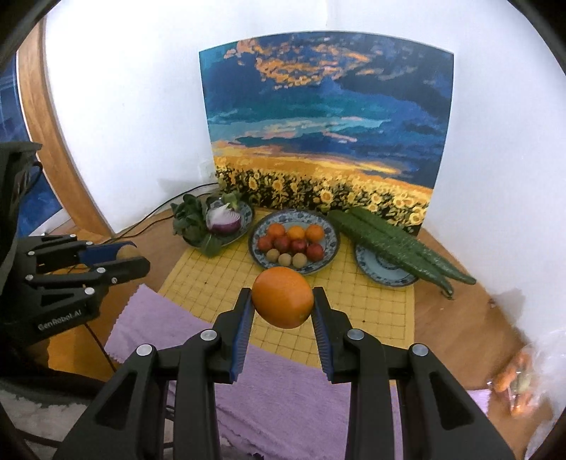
What's the depth of the surface at (252, 373) in this frame? I need it in cm. Roughly is fine. 25 cm
What distance is the surface at (213, 73) from the camera at? I need it in cm. Roughly is fine. 34 cm
Quick check: how far is the surface at (213, 73) from the surface at (167, 267)? I need it in cm. Roughly is fine. 42 cm
Depth of the surface at (167, 267) from the viewer? I need it in cm. Roughly is fine. 41 cm
What is the direct line distance between the surface at (232, 87) and the surface at (235, 125)? I need it in cm. Roughly is fine. 9 cm
the depth at the surface at (235, 125)? I need it in cm. Roughly is fine. 41 cm
Judge whether the surface at (168, 102) lies more than 20 cm away from the camera. yes
